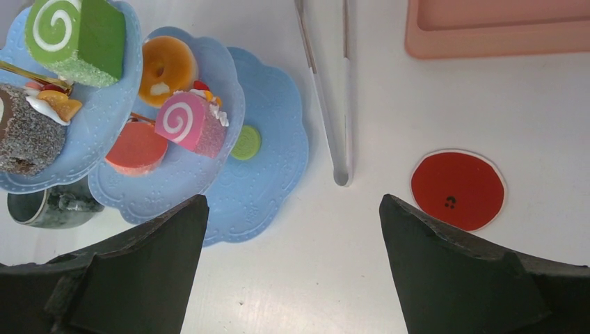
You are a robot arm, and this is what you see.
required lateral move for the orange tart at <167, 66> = left
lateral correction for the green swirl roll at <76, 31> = left
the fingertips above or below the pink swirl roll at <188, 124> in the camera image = below
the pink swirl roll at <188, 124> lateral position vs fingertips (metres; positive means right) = -0.091
